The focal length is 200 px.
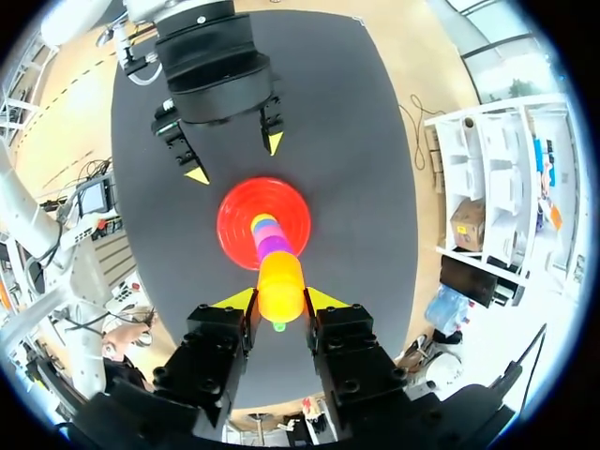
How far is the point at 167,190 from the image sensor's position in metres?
0.326

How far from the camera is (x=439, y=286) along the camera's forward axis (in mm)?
1443

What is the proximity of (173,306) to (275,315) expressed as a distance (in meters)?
0.386

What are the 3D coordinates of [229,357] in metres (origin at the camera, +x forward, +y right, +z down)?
(0.058, -0.022, 0.051)

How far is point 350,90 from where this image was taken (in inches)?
13.66

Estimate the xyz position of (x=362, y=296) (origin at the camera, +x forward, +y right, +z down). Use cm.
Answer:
(42.8, 17.8, 18.7)

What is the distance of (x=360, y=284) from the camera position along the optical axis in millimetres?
421

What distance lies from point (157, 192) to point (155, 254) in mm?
127

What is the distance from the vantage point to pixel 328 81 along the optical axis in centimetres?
33.7

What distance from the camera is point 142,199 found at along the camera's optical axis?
1.041 feet

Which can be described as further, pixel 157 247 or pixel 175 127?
pixel 157 247

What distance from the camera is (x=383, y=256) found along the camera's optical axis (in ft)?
1.379

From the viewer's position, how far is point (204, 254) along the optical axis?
1.169 ft

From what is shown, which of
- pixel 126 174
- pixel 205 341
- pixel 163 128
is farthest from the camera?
pixel 126 174

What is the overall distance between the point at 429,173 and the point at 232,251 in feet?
5.009

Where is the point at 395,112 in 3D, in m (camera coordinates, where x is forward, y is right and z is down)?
(0.369, 0.252, -0.250)

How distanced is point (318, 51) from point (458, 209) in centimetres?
157.5

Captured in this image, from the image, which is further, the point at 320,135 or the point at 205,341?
the point at 320,135

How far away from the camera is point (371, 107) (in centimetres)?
36.0

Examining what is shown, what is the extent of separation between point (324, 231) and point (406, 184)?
23.1 cm

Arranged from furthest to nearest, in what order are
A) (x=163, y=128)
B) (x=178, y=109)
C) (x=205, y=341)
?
(x=163, y=128), (x=178, y=109), (x=205, y=341)

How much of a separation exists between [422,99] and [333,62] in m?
1.404
